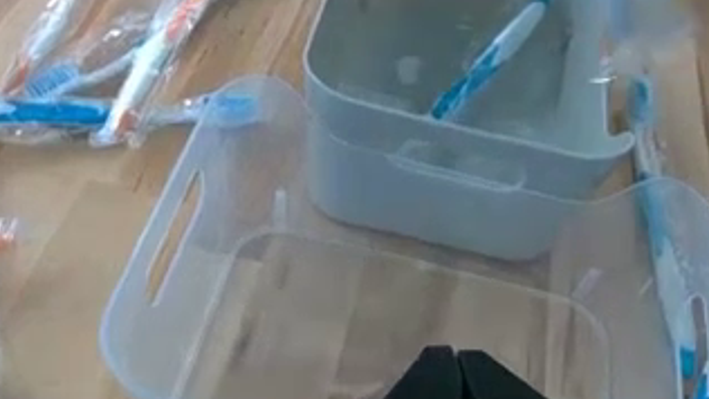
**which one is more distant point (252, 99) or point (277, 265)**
Point (252, 99)

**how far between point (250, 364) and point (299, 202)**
0.092 m

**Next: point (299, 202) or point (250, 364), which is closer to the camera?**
Point (250, 364)

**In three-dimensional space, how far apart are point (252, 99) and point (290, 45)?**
0.068 m

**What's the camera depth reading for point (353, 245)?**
0.355 m

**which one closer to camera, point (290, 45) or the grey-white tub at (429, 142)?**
The grey-white tub at (429, 142)

